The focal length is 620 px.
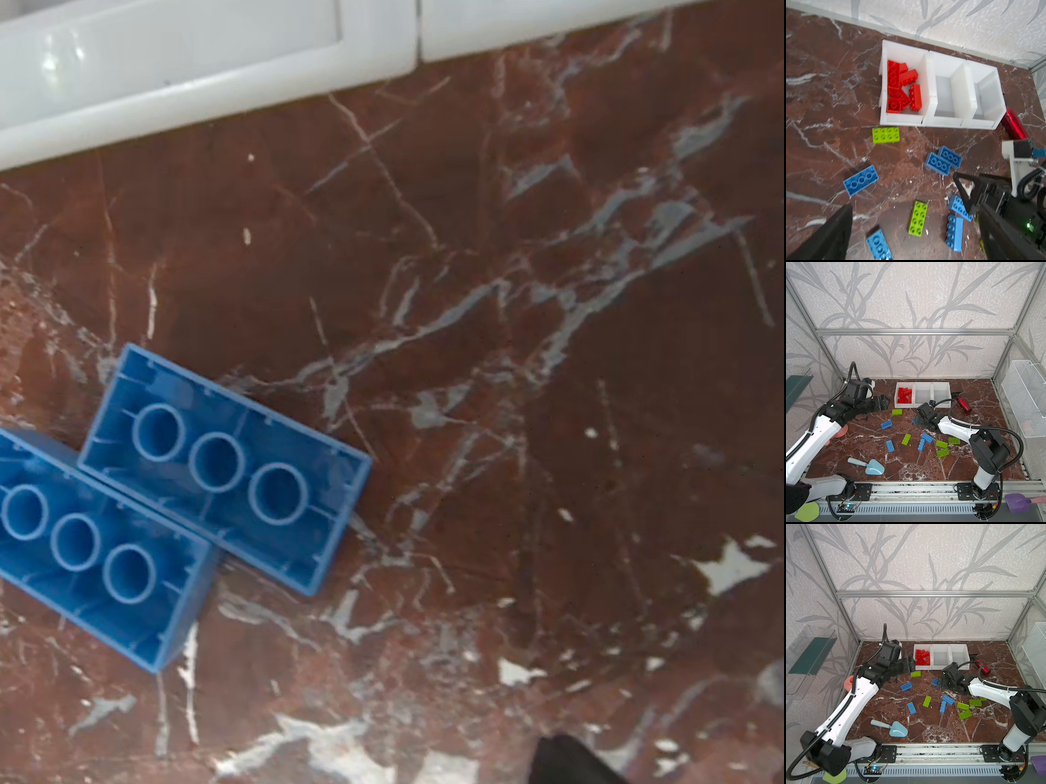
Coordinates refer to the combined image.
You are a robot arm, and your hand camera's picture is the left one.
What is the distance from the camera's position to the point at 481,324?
0.16 meters

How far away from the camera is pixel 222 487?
5.49 inches

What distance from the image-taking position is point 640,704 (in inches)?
6.13

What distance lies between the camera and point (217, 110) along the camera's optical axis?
0.462 ft

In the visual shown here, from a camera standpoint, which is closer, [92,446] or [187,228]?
[92,446]

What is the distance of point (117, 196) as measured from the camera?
6.63 inches

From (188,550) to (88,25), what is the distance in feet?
0.38

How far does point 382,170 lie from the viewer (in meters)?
0.17

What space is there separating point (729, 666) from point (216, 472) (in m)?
0.12

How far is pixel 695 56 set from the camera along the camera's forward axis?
171mm

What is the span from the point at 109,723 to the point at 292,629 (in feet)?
0.19

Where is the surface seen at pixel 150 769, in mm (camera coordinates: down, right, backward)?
(95, -64, -153)

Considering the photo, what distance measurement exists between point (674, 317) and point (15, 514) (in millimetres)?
164

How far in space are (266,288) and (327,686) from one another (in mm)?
98

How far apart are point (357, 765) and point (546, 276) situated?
0.12 meters

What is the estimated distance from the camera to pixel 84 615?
13.5 centimetres

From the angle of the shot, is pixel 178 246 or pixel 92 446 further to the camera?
pixel 178 246

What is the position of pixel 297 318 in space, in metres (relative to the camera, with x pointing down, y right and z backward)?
(-0.018, -0.026, -0.165)

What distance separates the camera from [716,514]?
16.0cm

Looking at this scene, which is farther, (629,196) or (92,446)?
(629,196)

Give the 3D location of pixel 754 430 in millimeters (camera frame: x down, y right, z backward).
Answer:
(8, 75, -162)
